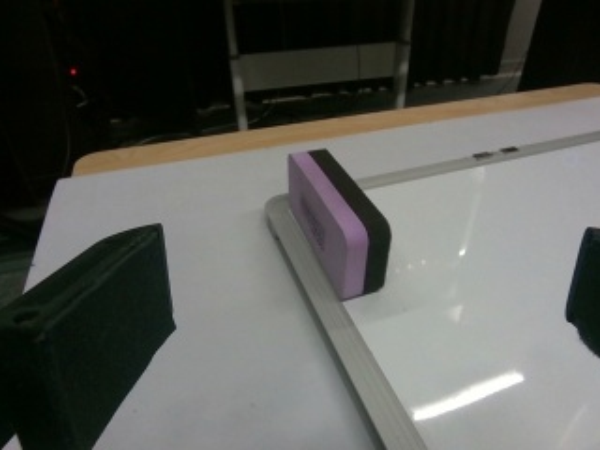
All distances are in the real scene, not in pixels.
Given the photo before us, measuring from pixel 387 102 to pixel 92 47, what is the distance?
4.554 feet

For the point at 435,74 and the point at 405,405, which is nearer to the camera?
the point at 405,405

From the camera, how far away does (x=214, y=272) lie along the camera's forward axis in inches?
11.12

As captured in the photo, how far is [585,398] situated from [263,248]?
0.213 meters

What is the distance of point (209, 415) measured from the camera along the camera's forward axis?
20.1 cm

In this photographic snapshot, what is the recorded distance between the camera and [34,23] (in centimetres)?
112.3

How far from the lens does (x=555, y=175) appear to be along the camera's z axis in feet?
1.163

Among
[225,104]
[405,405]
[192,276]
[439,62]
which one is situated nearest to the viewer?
[405,405]

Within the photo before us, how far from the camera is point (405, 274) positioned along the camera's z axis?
10.28 inches

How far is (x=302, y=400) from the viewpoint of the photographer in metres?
0.205

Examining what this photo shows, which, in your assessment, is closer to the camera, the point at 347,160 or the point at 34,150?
the point at 347,160

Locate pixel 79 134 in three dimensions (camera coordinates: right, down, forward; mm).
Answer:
(-702, -292, 1352)

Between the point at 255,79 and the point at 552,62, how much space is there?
112.2cm

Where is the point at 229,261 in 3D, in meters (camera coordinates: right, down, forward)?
(-0.049, 0.026, 0.291)

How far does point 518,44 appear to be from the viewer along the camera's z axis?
2407mm

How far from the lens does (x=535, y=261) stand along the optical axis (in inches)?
10.45

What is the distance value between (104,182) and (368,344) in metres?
0.293

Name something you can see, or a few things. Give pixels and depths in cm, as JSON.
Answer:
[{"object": "eraser", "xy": [338, 220], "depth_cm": 22.4}]
